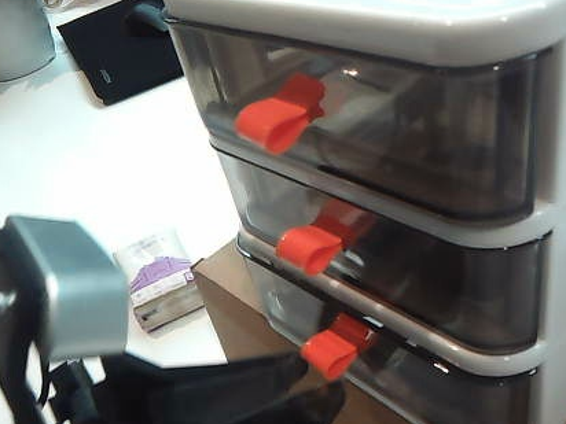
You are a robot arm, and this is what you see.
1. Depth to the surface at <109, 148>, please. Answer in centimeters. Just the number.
68.9
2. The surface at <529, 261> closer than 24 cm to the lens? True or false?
true
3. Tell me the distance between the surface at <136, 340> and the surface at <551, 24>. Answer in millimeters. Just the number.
363
